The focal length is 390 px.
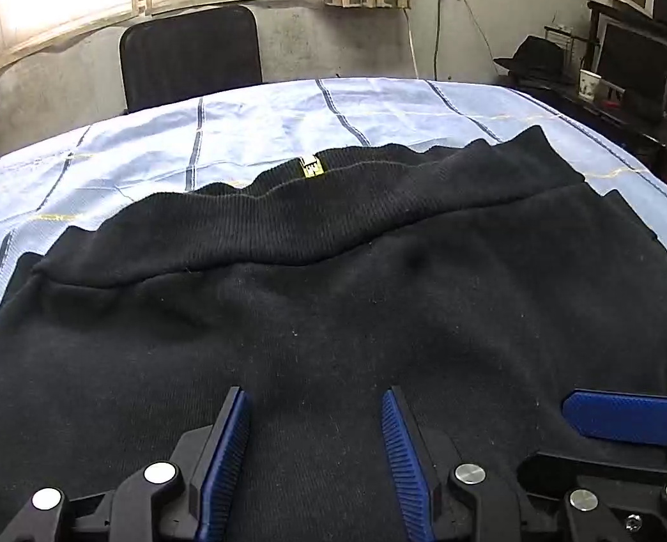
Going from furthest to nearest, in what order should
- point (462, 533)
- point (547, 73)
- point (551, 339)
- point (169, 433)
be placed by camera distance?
point (547, 73) > point (551, 339) > point (169, 433) > point (462, 533)

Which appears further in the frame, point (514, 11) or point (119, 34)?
point (514, 11)

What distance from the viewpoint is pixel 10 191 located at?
32.8 cm

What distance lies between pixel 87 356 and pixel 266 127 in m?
0.33

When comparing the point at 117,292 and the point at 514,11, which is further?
the point at 514,11

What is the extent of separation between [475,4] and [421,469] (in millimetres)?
1578

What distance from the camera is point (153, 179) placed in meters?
0.31

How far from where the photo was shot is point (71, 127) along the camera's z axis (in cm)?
101.9

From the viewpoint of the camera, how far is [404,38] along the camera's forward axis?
1.17 meters

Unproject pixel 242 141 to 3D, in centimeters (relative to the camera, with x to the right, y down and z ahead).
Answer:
(-8.9, -12.9, 36.9)

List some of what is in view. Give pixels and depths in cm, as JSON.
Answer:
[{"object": "light blue checked tablecloth", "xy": [124, 149], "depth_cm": 37.6}, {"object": "small yellow tag", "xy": [310, 166], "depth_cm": 19.8}, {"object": "black chair", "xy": [191, 53], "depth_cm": 99.8}, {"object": "large black garment", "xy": [328, 302], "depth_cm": 14.7}]

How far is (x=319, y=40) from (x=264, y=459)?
1.31 m

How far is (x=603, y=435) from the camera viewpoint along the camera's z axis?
0.11 meters

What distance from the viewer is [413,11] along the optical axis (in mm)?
1117

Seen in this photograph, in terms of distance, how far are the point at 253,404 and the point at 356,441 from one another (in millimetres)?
35

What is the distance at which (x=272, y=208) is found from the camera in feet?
0.57

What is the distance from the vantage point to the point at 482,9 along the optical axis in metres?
1.16

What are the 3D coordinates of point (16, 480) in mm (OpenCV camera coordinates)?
(-103, 66, 83)
